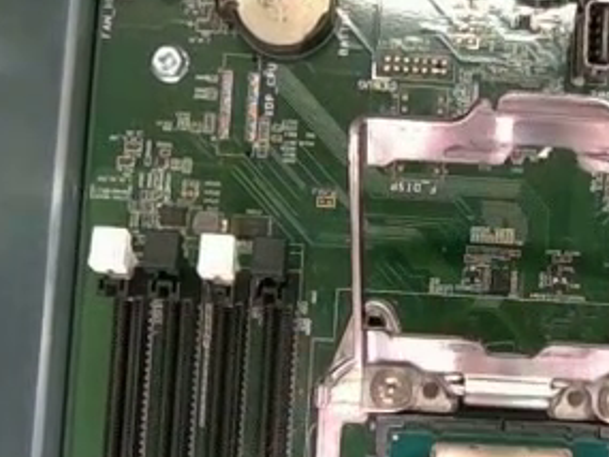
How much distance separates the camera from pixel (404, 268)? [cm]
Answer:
Approx. 17.7 centimeters.
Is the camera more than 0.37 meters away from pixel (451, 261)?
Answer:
No.
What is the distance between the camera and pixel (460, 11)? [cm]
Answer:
Approx. 17.8 centimeters.
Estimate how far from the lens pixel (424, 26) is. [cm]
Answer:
Approx. 17.9 centimeters.
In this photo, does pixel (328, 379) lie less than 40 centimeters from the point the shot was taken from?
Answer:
Yes.
